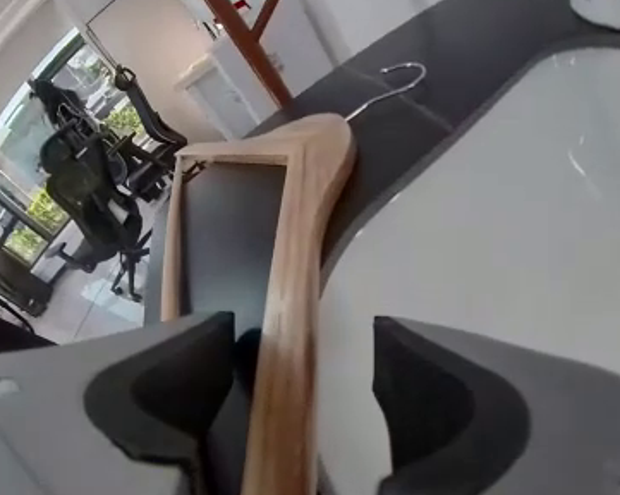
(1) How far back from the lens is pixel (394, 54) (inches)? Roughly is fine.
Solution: 8in
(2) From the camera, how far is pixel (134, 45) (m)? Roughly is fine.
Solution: 1.65m
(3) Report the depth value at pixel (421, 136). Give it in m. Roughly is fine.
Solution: 0.13m
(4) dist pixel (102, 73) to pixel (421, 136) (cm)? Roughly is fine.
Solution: 381cm
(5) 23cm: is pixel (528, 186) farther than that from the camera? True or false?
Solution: False
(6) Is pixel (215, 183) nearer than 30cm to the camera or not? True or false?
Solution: True
